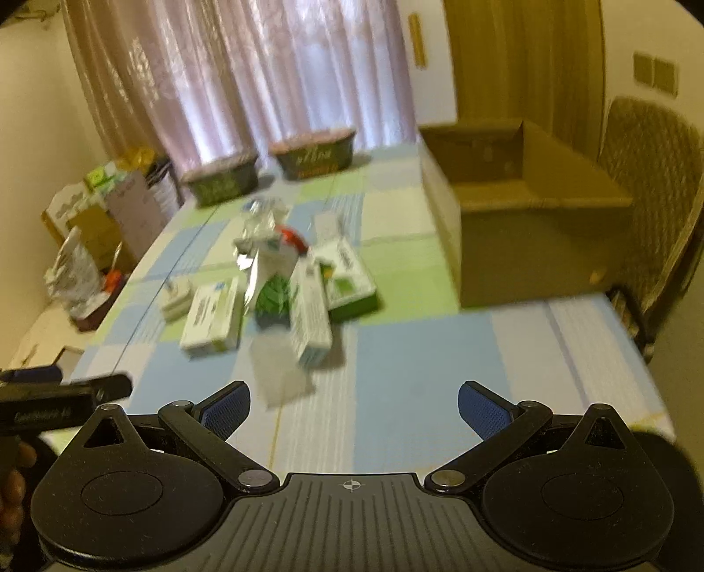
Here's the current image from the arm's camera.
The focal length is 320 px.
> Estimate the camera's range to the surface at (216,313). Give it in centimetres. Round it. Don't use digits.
forty centimetres
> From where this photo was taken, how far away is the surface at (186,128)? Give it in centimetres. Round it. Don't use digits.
one hundred forty-four centimetres
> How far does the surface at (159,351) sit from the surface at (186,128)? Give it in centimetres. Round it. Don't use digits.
one hundred fifty-eight centimetres
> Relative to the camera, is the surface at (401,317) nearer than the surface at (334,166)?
yes
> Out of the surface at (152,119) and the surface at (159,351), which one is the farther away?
the surface at (152,119)
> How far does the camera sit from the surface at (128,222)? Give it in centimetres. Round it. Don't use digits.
one hundred fourteen centimetres
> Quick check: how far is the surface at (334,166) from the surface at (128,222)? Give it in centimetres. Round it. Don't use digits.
one hundred one centimetres
